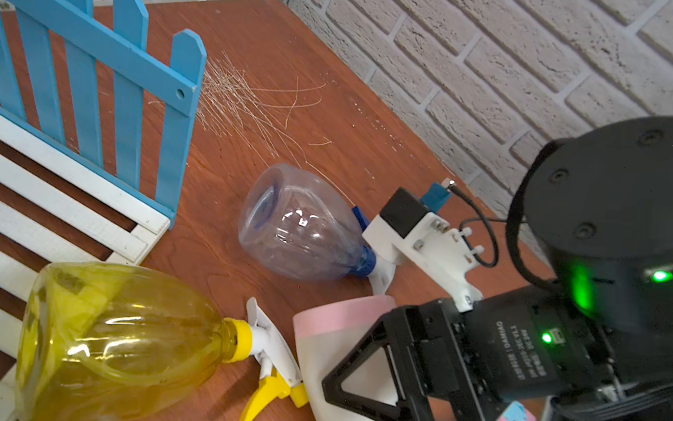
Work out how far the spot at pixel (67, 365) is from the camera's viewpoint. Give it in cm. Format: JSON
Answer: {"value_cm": 13.9}
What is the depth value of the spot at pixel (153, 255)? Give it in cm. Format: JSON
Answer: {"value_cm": 28.6}
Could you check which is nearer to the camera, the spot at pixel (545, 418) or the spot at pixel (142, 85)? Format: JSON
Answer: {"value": "spot at pixel (142, 85)"}
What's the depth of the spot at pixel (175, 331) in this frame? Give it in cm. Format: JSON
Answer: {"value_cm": 18.4}
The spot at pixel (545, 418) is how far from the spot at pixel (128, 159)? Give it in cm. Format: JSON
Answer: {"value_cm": 48.2}
